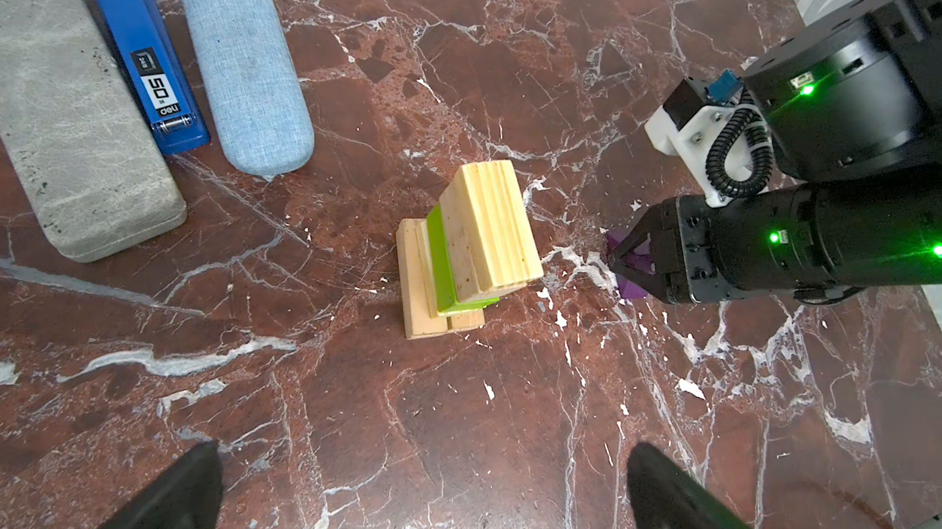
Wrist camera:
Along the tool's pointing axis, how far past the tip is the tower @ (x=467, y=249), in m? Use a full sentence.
Counting only the direction the gripper points, the tower @ (x=467, y=249) is ahead of the jaw tips by 0.122 m.
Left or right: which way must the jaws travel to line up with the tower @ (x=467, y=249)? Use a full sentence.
The lateral correction needed for the tower @ (x=467, y=249) is to the right.
